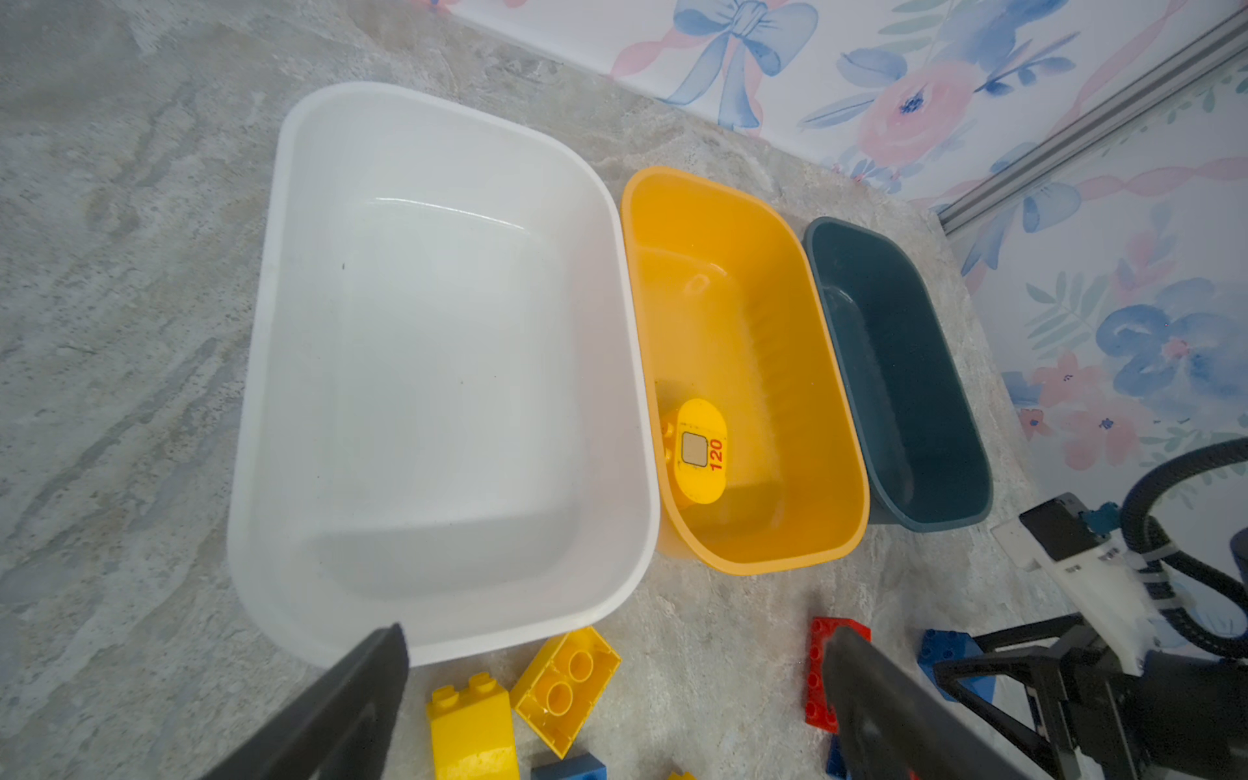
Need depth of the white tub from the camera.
0.228 meters
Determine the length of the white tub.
0.246 meters
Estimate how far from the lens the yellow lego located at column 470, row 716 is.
0.182 meters
